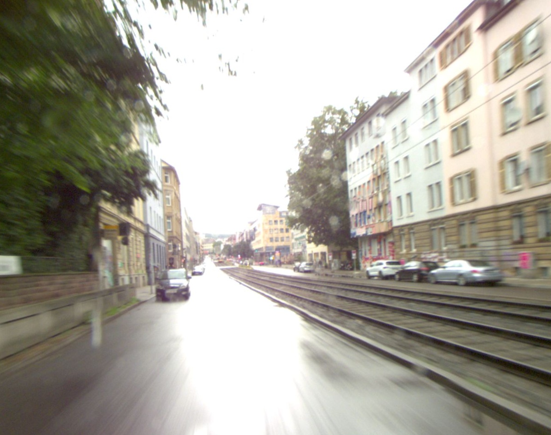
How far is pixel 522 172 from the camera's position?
2505cm

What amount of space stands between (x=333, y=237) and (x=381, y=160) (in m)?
25.8

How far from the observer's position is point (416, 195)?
3680cm

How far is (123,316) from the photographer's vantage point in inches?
533

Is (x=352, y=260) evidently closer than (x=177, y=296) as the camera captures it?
No

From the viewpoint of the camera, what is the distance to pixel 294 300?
46.1ft

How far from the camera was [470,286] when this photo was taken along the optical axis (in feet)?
51.2

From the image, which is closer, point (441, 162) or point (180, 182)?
point (441, 162)

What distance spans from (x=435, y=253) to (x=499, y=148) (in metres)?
9.70

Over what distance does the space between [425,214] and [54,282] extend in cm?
2900

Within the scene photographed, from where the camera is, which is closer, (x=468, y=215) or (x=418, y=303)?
(x=418, y=303)

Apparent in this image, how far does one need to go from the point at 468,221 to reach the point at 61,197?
25.6 meters

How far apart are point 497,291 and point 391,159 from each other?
1123 inches

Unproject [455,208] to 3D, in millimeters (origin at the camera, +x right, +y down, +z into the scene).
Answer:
(12343, -371, 30987)

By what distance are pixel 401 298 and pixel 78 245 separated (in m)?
13.1

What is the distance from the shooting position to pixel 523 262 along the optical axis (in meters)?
24.4

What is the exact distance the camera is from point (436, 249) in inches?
1323

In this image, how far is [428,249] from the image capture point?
34574 millimetres

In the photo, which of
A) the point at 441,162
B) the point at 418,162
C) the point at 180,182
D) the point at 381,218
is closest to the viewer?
the point at 441,162

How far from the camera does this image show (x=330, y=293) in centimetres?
1739

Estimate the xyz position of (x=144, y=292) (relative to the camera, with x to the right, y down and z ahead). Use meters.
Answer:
(-7.97, 4.55, 24.11)

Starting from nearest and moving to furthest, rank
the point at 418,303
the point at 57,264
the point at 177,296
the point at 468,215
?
the point at 418,303
the point at 57,264
the point at 177,296
the point at 468,215

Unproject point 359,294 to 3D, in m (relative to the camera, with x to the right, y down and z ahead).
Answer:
(2.94, 2.84, 15.17)
